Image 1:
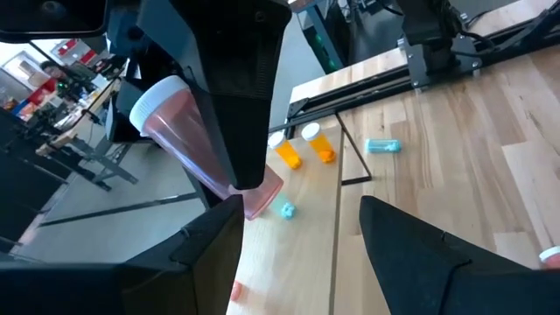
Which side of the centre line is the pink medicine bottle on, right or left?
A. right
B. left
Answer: B. left
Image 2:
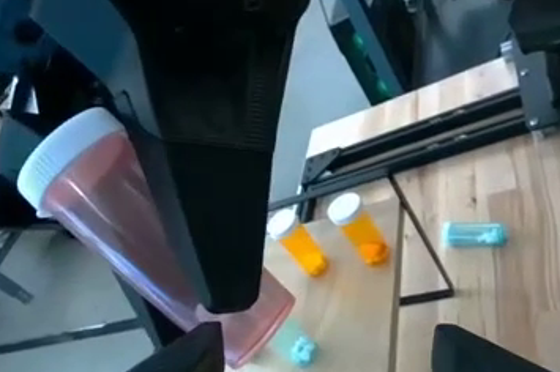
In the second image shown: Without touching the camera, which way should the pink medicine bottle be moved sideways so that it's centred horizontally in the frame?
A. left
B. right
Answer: B. right
